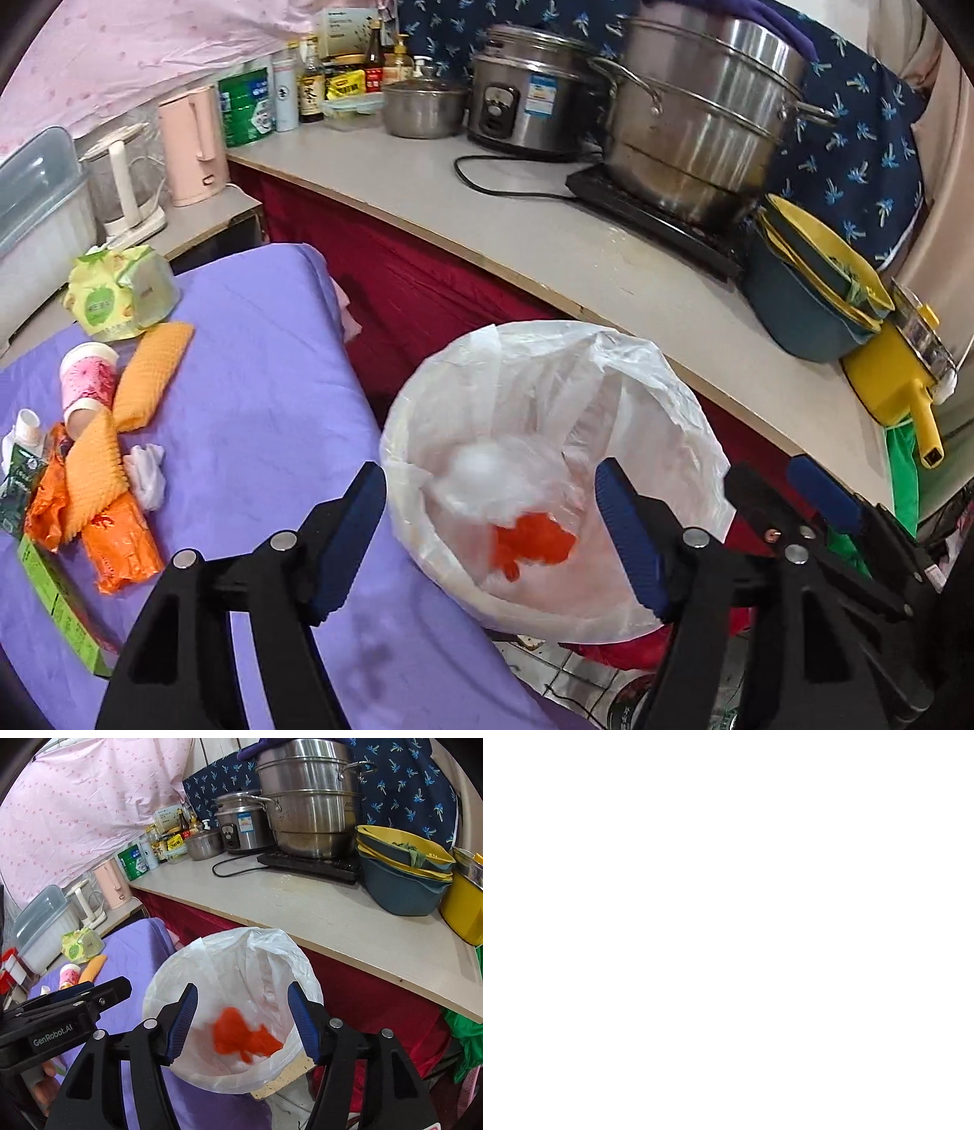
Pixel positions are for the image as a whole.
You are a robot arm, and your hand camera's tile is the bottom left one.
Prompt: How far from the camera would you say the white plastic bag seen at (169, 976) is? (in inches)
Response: About 12.2 in from the camera.

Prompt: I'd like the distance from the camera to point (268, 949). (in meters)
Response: I'd say 0.291 m.

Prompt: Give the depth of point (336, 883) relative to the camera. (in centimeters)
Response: Approximately 39.3 cm.

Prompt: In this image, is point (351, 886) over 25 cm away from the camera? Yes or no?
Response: yes

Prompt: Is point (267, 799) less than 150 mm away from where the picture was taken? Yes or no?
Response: no

